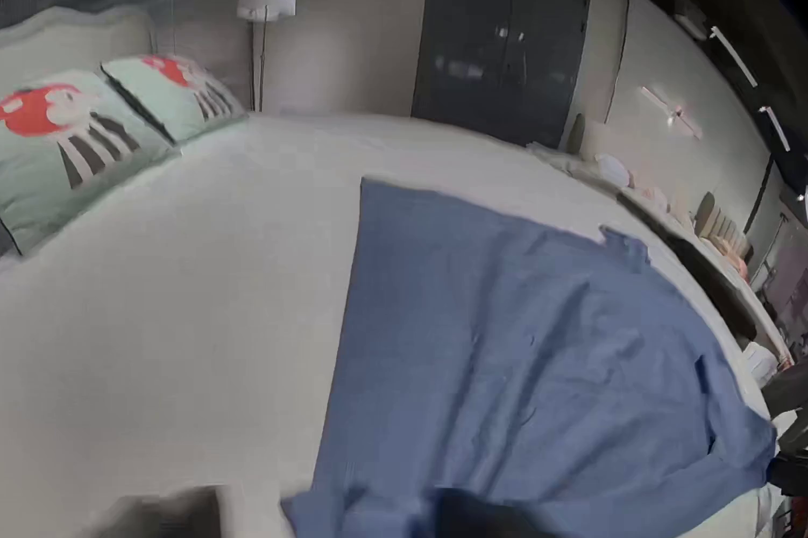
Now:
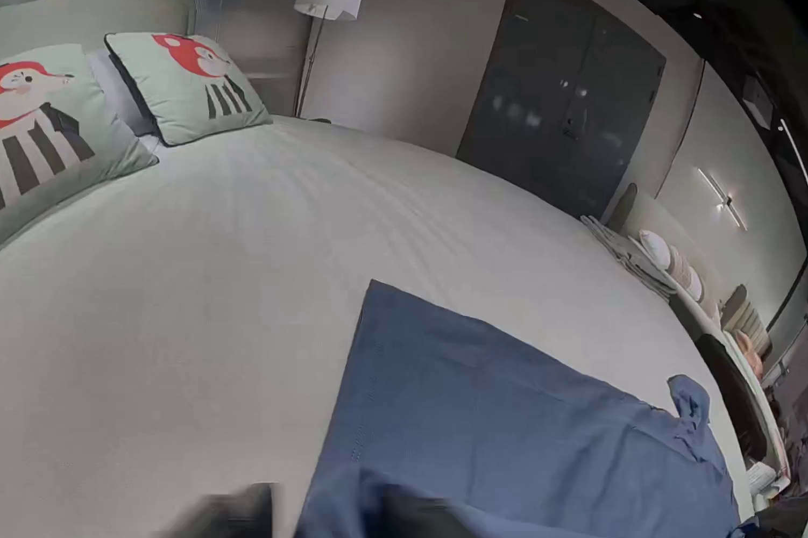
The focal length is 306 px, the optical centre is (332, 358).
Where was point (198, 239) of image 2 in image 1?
[252, 177]
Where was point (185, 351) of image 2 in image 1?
[276, 211]
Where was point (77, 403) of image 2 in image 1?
[219, 237]
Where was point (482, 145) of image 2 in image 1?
[433, 103]
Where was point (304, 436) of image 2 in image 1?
[351, 226]
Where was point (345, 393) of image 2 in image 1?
[365, 213]
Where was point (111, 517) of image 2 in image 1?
[262, 263]
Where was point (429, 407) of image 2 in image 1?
[409, 215]
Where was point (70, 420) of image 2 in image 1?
[218, 243]
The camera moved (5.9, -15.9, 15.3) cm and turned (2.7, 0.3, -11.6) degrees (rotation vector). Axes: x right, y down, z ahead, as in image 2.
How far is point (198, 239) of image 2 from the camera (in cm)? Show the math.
Match in image 1: (252, 177)
Lens distortion: too large to triangulate
Depth by eye ≈ 25.7 cm
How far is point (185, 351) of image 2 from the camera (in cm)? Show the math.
Match in image 1: (276, 211)
Lens distortion: too large to triangulate
Depth by eye ≈ 17.7 cm
